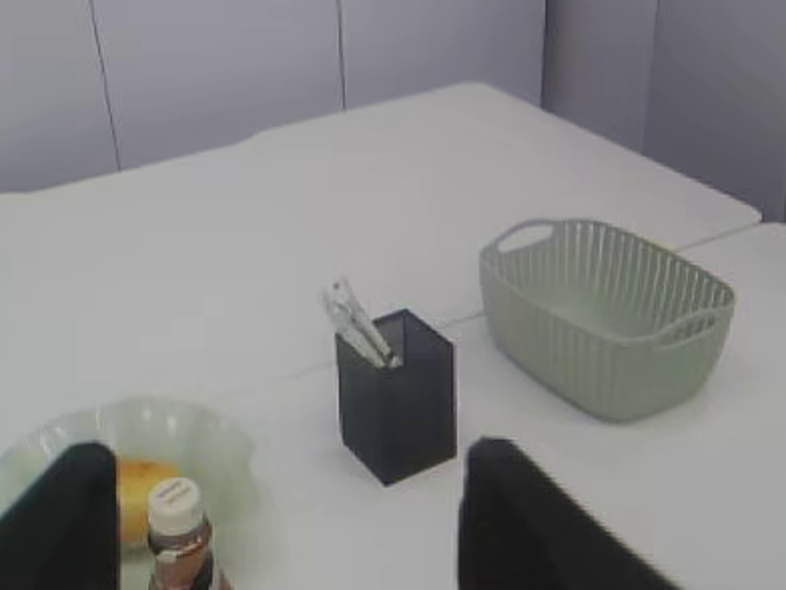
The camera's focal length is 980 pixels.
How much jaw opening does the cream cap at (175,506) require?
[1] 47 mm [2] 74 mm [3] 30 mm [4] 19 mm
[3]
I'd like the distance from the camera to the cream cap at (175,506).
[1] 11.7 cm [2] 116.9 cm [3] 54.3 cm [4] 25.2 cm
[3]
